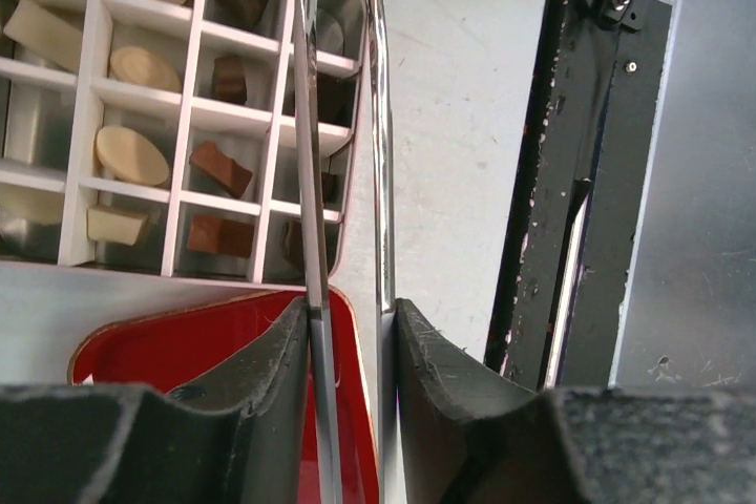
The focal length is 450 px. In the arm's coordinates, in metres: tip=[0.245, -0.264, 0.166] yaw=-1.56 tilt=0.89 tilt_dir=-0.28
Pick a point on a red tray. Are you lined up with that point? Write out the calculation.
Red tray: pixel (155, 351)
Going straight down, the gripper lands at: (278, 270)
Offset right in the picture ≈ -0.075 m
Offset up in the picture ≈ -0.047 m
Picture right, in the arm's axes = (cos(yaw), sin(yaw)) = (cos(-1.56), sin(-1.56)) = (0.011, -1.000)
Picture up, in the arm's axes = (-sin(yaw), cos(yaw)) = (1.000, 0.011)
Move = offset right * picture right + offset up * picture up = -0.075 * (0.011, -1.000) + (-0.047) * (1.000, 0.011) = (-0.048, 0.074) m
Target = tip + move = (0.245, -0.264) + (-0.048, 0.074) = (0.197, -0.190) m
Distance to move = sqrt((-0.048)^2 + 0.074^2) = 0.088 m
Lined up (within 0.02 m)? 0.088 >= 0.02, so no
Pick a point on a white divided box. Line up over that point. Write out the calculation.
White divided box: pixel (41, 107)
Going straight down, the gripper lands at: (278, 270)
Offset right in the picture ≈ -0.130 m
Offset up in the picture ≈ 0.094 m
Picture right, in the arm's axes = (cos(yaw), sin(yaw)) = (cos(-1.56), sin(-1.56)) = (0.011, -1.000)
Picture up, in the arm's axes = (-sin(yaw), cos(yaw)) = (1.000, 0.011)
Move = offset right * picture right + offset up * picture up = -0.130 * (0.011, -1.000) + 0.094 * (1.000, 0.011) = (0.093, 0.131) m
Target = tip + move = (0.245, -0.264) + (0.093, 0.131) = (0.338, -0.133) m
Distance to move = sqrt(0.093^2 + 0.131^2) = 0.161 m
Already lined up (within 0.02 m)? 0.161 >= 0.02, so no
